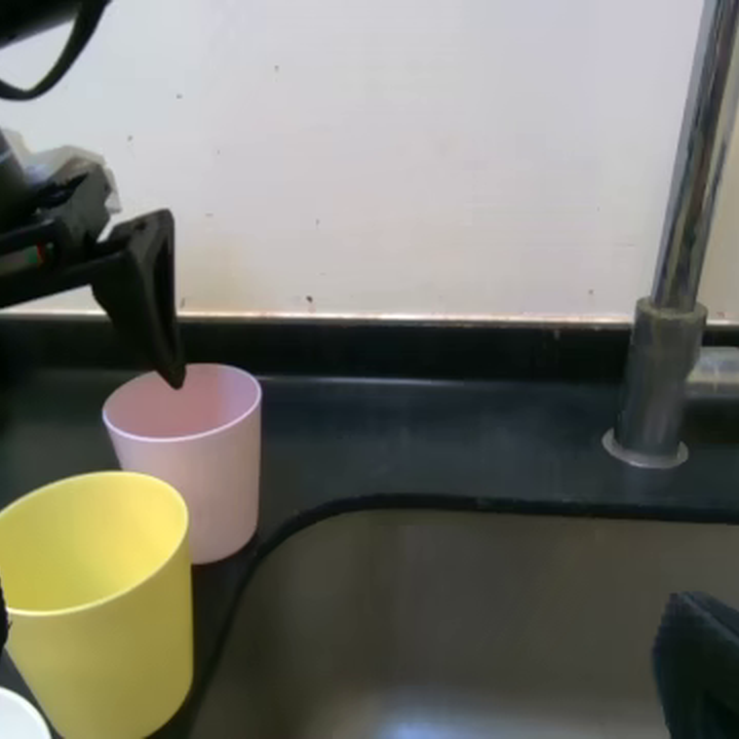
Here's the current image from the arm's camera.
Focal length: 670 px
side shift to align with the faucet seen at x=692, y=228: Right: 188 millimetres
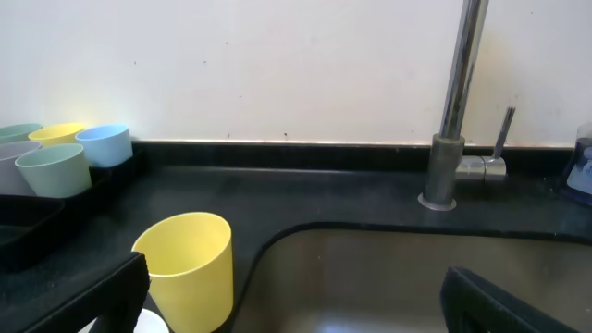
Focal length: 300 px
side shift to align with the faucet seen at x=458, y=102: Right: 188 millimetres
